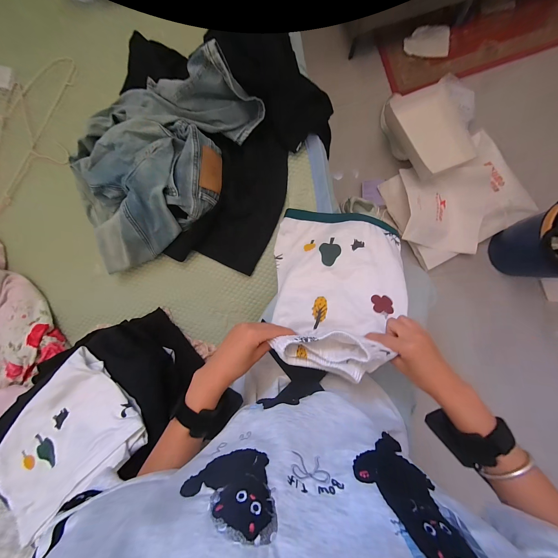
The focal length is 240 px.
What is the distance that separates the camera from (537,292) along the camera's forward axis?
38.14 inches

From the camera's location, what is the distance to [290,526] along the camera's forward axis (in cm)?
17.0

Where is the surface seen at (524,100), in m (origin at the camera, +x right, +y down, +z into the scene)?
(1.238, -0.902, 1.214)

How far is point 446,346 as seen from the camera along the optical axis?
1.317m

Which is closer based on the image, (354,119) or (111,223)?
(111,223)

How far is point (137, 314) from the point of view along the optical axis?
579 mm

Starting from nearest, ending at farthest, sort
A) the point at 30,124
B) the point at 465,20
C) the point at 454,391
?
the point at 454,391, the point at 30,124, the point at 465,20

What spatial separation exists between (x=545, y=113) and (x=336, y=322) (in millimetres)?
1673

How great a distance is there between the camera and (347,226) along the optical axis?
0.473 meters

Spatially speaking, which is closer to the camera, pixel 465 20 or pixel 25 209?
pixel 25 209

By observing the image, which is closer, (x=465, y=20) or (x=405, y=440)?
(x=405, y=440)

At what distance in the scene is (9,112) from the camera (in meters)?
0.627

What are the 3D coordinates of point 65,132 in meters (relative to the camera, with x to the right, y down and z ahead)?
(-0.545, -0.375, 0.614)

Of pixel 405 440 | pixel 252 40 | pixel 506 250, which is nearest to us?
pixel 405 440

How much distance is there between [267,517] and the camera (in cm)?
16.8

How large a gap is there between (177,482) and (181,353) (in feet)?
1.133

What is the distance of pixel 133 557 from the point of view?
0.147 meters

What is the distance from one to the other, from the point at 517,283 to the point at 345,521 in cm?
119.5

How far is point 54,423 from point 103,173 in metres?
0.447

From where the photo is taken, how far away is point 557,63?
1.120m

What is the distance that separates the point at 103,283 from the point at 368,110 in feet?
4.663

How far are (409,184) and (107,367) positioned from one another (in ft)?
3.570

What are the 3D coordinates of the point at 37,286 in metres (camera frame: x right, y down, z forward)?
(-0.618, 0.020, 0.616)
